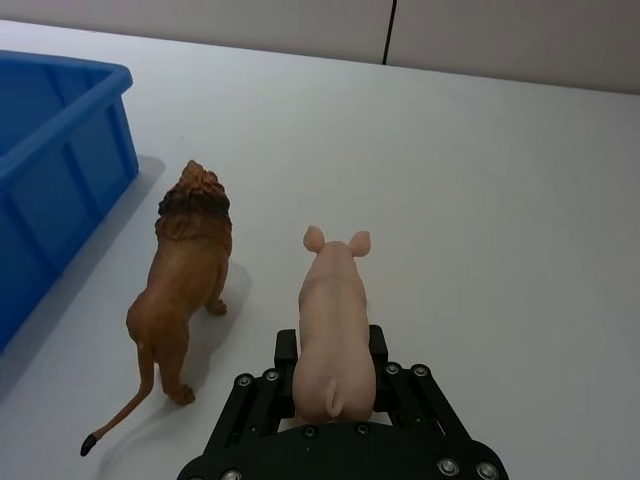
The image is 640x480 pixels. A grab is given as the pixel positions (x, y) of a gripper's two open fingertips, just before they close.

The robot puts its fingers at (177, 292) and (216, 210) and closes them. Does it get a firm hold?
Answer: No

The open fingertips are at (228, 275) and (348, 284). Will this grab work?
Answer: No

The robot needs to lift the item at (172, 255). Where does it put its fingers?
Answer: [[114, 258], [253, 305]]

